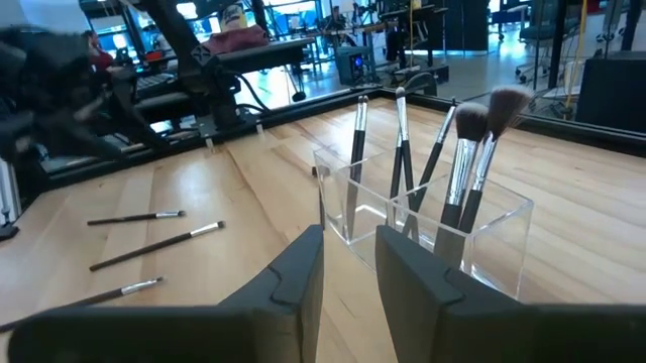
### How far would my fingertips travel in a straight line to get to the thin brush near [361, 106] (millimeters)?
245 millimeters.

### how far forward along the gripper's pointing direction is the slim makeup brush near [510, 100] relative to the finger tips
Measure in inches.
4.4 inches.

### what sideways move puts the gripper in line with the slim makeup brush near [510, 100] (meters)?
About 0.107 meters to the right, I think.

